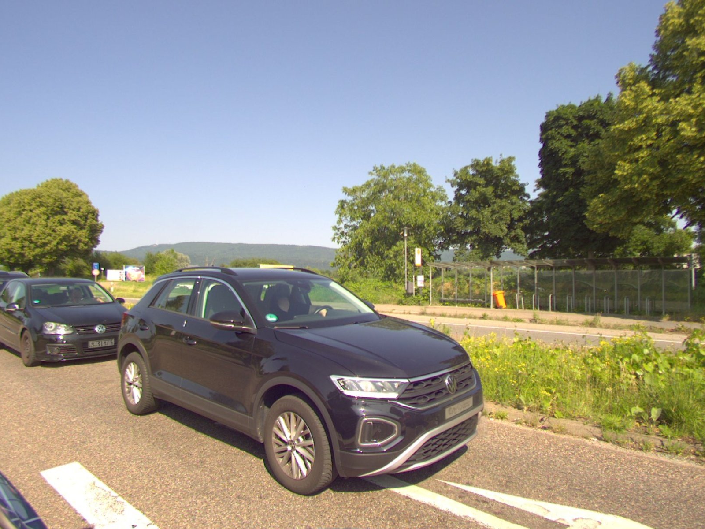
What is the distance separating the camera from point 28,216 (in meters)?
64.0

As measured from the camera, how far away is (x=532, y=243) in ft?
114

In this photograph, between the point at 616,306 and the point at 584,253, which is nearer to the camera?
the point at 616,306

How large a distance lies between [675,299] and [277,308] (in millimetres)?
25382

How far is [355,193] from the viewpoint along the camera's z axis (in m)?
35.5

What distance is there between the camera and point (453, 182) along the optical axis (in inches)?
1310

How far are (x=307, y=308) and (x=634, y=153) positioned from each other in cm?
2290

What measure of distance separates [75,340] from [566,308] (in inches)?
866

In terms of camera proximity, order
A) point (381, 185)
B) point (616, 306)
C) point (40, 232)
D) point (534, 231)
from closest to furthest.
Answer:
point (616, 306) < point (534, 231) < point (381, 185) < point (40, 232)

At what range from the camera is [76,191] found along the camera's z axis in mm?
70003

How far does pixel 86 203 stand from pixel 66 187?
4542 millimetres

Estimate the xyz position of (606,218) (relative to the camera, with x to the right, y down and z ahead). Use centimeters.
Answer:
(1127, -197, 1970)

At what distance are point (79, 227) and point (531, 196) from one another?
2644 inches

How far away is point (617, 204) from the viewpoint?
19705mm

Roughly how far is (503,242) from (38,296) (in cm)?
2757

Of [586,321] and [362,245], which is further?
[362,245]

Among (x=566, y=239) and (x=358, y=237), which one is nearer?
(x=566, y=239)

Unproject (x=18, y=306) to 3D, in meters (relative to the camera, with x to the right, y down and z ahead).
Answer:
(-5.87, 0.71, 7.63)

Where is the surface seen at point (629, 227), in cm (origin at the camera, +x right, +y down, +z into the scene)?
(1224, -159, 1965)

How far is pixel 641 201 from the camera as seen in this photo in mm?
19666

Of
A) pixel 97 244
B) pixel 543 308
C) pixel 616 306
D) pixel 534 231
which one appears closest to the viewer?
pixel 616 306

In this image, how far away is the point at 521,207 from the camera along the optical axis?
97.2 ft

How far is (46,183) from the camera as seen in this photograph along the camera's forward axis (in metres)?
69.9
